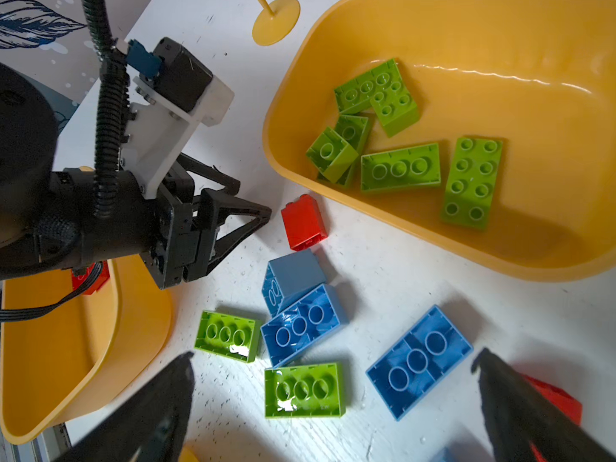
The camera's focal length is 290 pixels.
<question>Which horizontal direction does the blue brick at 433,348 take toward the red lego at 305,229 in this image, right or left?</question>
<answer>left</answer>
<question>Horizontally in the photo, is the path from the blue brick at 433,348 to the green lego at 302,390 to the right or to the left?</question>
<answer>left</answer>
<question>Direction to move the blue lego at 294,275 so it's aligned with the gripper (right/left, image frame)?</question>
<answer>right</answer>
<question>For reaching the blue lego at 294,275, does the blue brick at 433,348 go up or down in the picture?</question>
<answer>up</answer>
<question>The green lego at 302,390 remains still. In the picture, must the blue lego at 294,275 travel down or up to get to it?</question>
<answer>down</answer>
<question>Compared to the red lego at 305,229, is the blue brick at 433,348 down or up on screen?</question>
<answer>down</answer>
